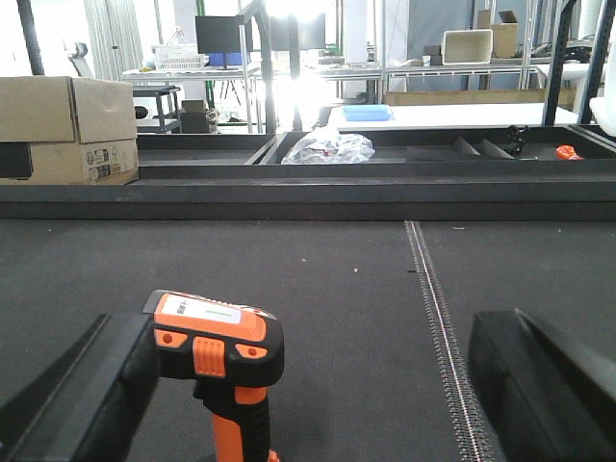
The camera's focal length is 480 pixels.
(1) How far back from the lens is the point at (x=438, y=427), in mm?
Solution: about 464 mm
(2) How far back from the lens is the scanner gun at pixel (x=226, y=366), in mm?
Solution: about 327 mm
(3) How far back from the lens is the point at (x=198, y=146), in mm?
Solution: about 1966 mm
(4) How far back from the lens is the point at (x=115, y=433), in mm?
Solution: about 84 mm
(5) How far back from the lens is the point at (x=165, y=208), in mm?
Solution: about 996 mm
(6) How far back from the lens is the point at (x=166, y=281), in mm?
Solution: about 756 mm
